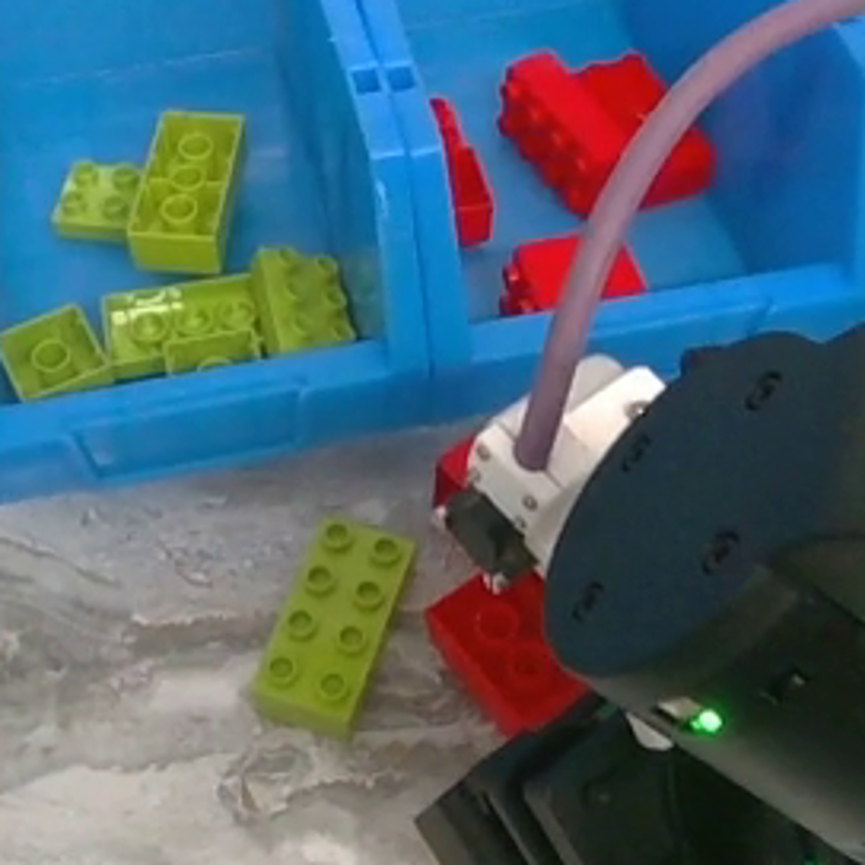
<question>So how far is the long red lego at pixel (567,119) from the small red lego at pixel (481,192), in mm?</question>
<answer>Straight line: 43 millimeters.</answer>
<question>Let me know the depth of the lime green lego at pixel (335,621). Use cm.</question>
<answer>38.1 centimeters from the camera.</answer>
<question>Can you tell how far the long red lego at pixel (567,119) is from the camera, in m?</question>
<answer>I'd say 0.473 meters.</answer>
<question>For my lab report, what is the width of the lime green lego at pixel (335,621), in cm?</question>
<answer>3.1 centimeters</answer>
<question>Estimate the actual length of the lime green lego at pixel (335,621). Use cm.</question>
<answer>Maybe 6.6 centimeters.</answer>
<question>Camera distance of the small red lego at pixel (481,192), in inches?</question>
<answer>The camera is 18.7 inches from the small red lego at pixel (481,192).</answer>
